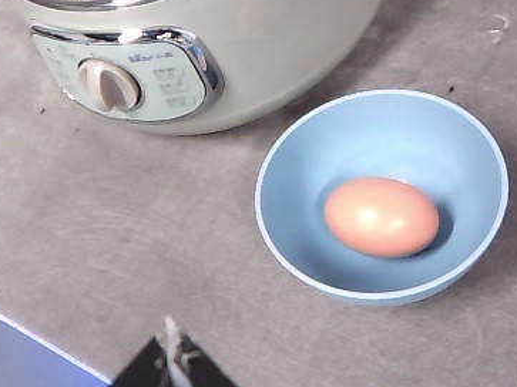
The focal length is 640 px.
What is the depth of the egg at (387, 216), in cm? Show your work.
Real span ≈ 5.6 cm
Opposite edges: (325, 216), (437, 216)
Apparent span = 437 - 325 = 112 px
Depth = focal length · real span / apparent span = 640 · 5.6 / 112 = 32.0 cm
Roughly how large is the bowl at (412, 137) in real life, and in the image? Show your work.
Real span ≈ 11.9 cm
Opposite edges: (255, 197), (507, 197)
Apparent span = 507 - 255 = 252 px
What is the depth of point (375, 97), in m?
0.35
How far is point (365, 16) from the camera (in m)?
0.39
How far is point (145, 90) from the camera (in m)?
0.38
